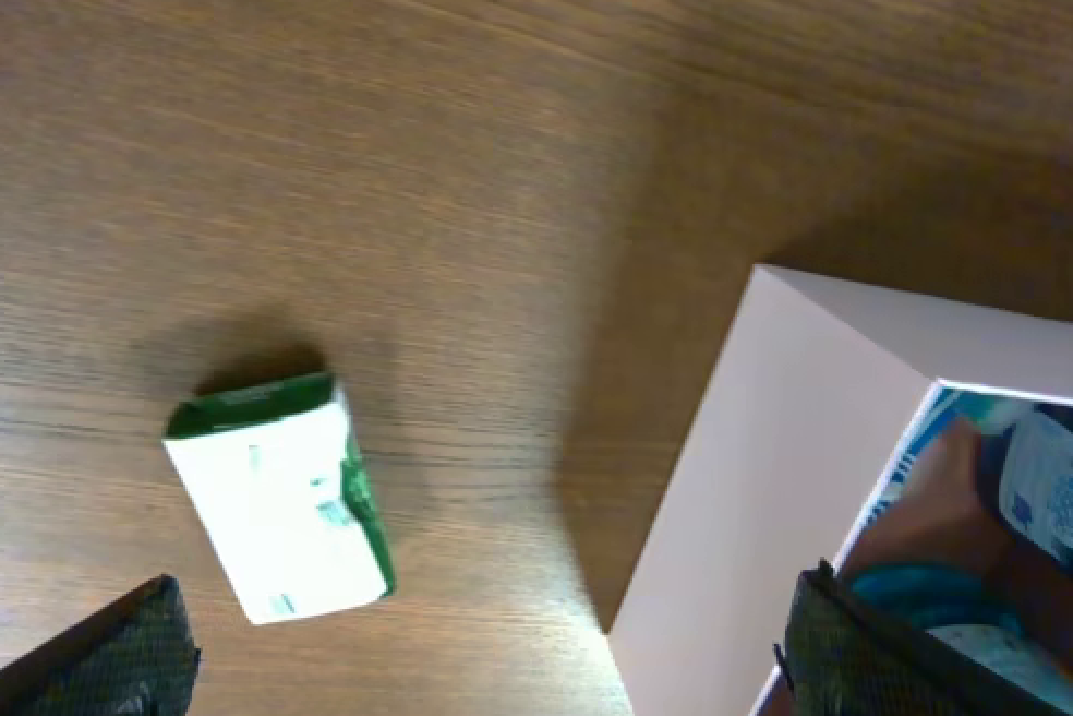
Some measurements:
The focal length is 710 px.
Does a 0.09 m opening suffice to grasp the green-and-white box across its width? True or false? true
What's the depth of the green-and-white box in this frame? 0.228 m
